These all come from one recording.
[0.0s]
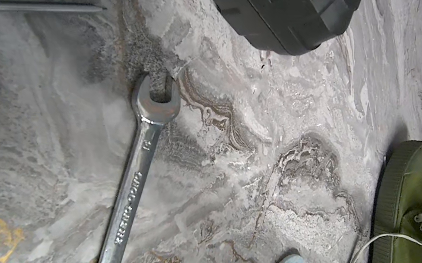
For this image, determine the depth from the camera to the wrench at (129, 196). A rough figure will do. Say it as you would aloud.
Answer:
One hundred eighty-three millimetres.
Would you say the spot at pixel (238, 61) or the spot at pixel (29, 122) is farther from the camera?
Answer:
The spot at pixel (238, 61).
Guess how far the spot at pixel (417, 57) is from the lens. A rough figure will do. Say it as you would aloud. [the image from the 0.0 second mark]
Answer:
Four hundred sixty-seven millimetres.
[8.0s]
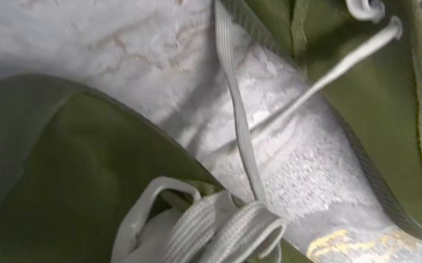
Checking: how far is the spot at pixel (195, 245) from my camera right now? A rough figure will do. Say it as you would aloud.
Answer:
Ninety-five millimetres.
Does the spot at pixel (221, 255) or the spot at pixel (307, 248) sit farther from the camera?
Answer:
The spot at pixel (307, 248).
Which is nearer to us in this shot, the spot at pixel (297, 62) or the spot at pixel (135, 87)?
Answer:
The spot at pixel (297, 62).
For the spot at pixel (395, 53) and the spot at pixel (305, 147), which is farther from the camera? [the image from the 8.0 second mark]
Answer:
The spot at pixel (305, 147).
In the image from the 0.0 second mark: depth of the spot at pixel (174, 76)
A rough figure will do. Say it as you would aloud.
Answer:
Two hundred one millimetres.
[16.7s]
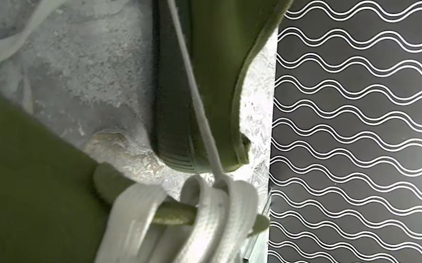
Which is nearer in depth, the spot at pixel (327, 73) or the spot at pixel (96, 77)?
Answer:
The spot at pixel (96, 77).
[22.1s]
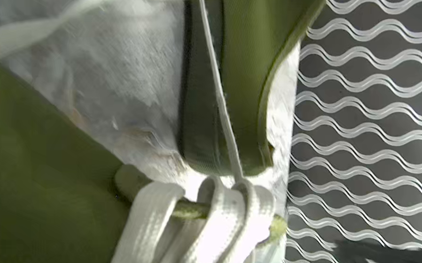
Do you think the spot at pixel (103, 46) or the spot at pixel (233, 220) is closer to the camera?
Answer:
The spot at pixel (233, 220).
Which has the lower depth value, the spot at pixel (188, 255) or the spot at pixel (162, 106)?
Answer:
The spot at pixel (188, 255).
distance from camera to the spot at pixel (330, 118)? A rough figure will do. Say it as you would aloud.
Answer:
Six hundred four millimetres.
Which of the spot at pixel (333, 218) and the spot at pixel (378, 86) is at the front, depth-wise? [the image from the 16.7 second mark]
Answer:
The spot at pixel (378, 86).
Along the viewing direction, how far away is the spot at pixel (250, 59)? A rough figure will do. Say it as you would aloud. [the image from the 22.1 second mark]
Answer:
One hundred eighty-six millimetres.
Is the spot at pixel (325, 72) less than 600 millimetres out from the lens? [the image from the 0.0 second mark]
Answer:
Yes.
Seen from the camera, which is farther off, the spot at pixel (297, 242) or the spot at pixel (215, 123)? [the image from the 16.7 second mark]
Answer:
The spot at pixel (297, 242).
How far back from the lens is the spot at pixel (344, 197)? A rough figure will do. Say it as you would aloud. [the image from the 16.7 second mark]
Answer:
Six hundred forty millimetres.
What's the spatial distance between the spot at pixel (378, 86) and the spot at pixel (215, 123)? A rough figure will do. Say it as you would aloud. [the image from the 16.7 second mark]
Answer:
Four hundred sixty-seven millimetres.
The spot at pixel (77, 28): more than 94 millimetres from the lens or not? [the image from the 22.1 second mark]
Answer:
Yes.
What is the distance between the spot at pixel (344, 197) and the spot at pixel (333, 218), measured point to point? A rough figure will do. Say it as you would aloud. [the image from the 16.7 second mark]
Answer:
Fifty-three millimetres.
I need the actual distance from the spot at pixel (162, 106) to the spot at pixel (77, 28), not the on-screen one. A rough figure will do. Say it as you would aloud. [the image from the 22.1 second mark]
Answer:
Seventy-three millimetres.
